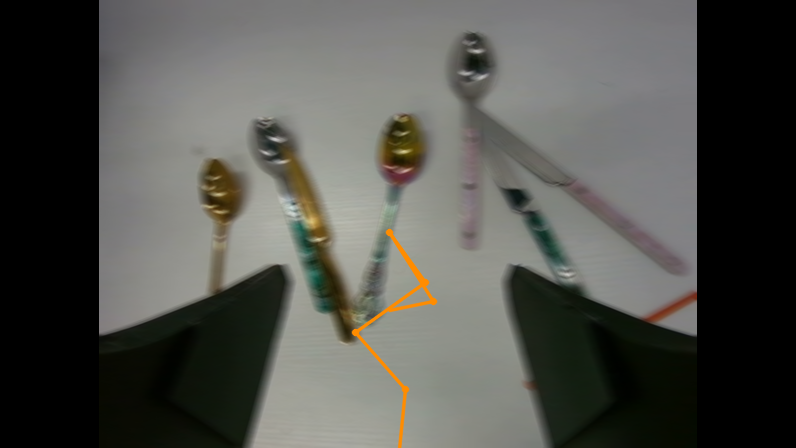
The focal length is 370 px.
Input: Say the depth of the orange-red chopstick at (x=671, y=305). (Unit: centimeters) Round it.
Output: 30
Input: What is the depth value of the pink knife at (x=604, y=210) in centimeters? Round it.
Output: 32
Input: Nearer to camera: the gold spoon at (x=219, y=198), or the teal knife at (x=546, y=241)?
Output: teal knife
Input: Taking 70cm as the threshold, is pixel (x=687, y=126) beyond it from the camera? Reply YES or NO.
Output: NO.
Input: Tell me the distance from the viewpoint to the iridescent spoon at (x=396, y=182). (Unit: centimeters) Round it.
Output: 36
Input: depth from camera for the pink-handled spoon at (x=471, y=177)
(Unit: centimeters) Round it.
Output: 35
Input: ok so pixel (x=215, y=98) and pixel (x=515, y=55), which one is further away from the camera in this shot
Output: pixel (x=215, y=98)
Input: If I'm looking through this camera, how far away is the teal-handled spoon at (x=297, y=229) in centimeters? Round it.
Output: 37
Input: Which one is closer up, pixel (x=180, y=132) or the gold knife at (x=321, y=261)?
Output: gold knife at (x=321, y=261)
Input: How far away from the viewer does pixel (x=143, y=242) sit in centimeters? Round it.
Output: 41
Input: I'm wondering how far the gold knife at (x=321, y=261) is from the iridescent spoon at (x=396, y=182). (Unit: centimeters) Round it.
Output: 11
